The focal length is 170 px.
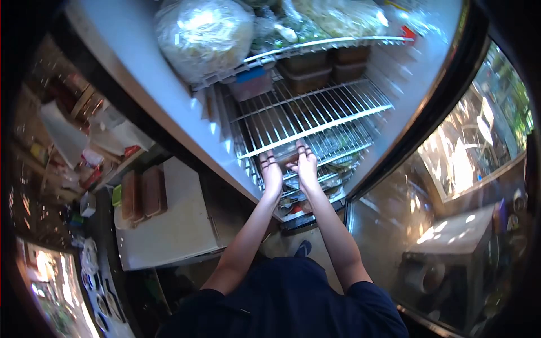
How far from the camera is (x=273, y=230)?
1477 millimetres

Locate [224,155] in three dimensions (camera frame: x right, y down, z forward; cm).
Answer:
(-9.0, -3.3, 31.0)

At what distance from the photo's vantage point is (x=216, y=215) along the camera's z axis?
0.764 m

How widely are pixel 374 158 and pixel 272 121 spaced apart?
472mm

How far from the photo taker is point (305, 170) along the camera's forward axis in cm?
44.5

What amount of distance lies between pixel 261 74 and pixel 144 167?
0.799m

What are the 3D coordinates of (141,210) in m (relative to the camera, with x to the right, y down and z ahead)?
(-0.667, 0.185, 0.680)

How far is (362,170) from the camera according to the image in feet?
2.563

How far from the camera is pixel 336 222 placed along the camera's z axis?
1.323 ft

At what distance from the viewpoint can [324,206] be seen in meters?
0.417

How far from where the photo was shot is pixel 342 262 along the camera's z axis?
38.0 cm

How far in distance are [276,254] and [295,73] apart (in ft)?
4.604

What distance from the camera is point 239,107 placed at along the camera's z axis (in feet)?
1.504

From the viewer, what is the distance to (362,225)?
1092mm

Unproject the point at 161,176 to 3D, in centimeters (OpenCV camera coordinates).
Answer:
(-59.8, 1.7, 79.4)
